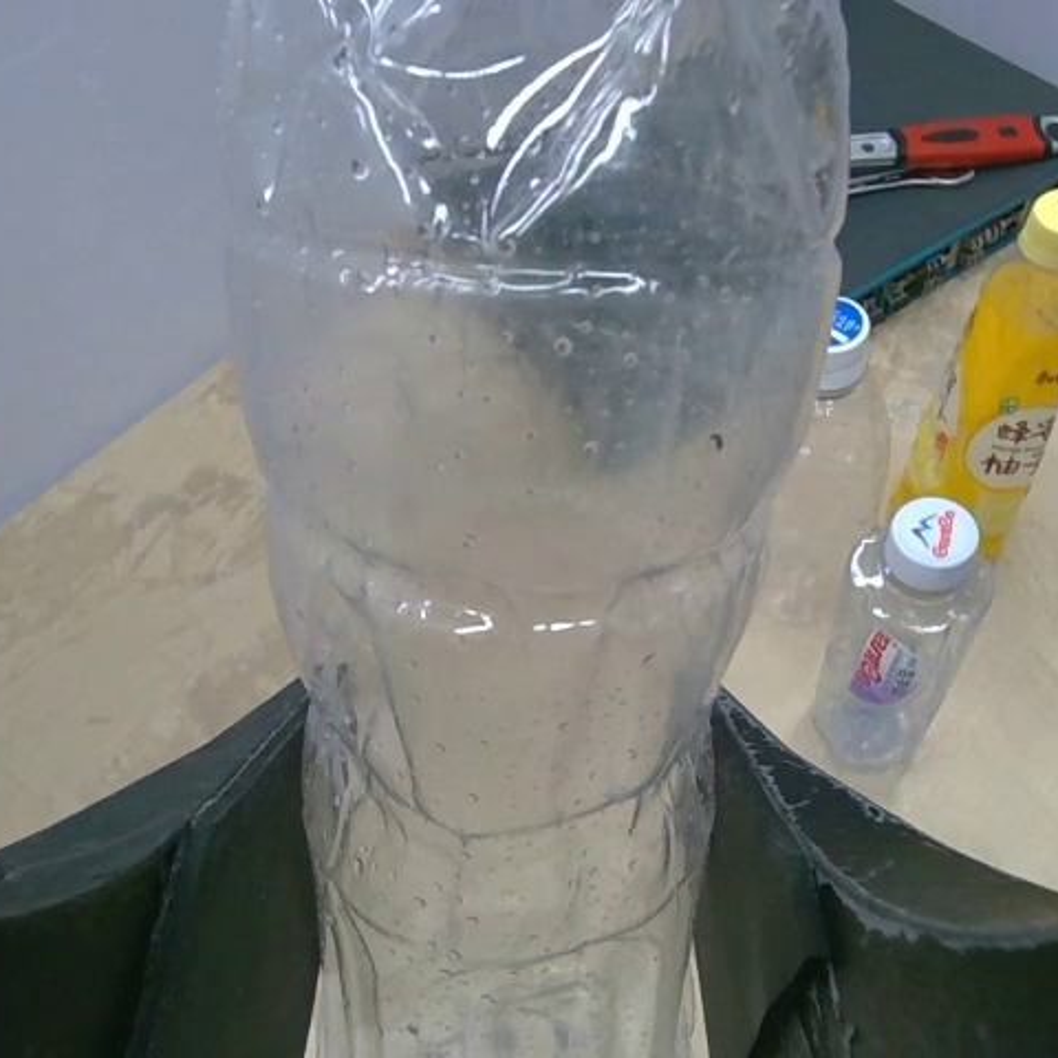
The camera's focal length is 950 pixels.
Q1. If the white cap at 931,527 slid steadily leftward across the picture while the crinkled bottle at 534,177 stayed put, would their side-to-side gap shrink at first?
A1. Yes.

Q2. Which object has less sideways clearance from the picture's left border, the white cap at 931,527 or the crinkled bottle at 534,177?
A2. The crinkled bottle.

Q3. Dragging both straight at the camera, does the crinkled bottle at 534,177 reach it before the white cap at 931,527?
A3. Yes.

